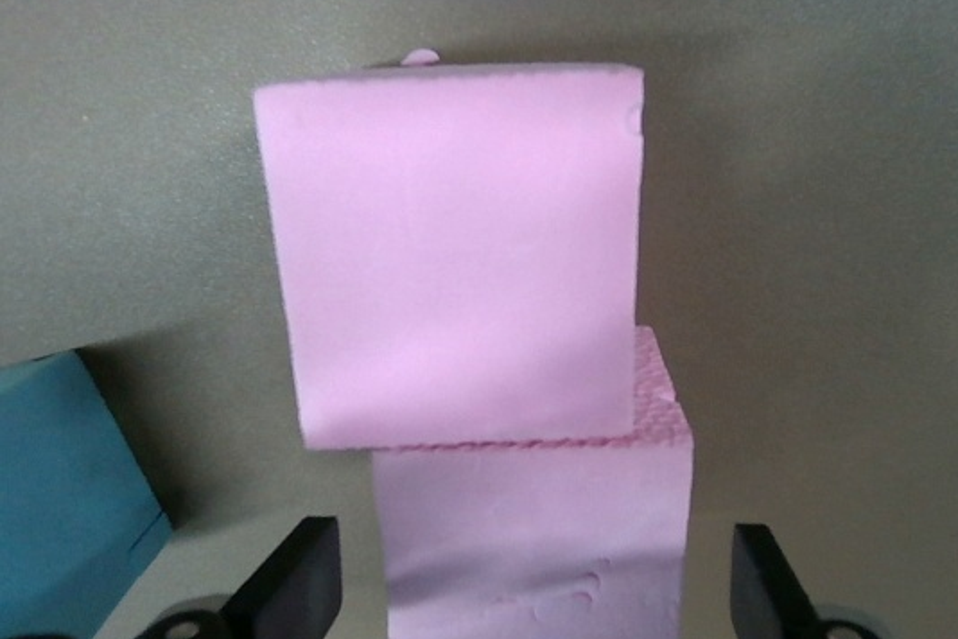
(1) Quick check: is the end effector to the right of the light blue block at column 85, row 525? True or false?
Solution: True
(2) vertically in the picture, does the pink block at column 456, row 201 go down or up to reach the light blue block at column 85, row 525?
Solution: down
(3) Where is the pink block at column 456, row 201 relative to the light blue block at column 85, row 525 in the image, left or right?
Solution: right
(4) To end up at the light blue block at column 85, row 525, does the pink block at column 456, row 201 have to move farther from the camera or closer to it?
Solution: farther
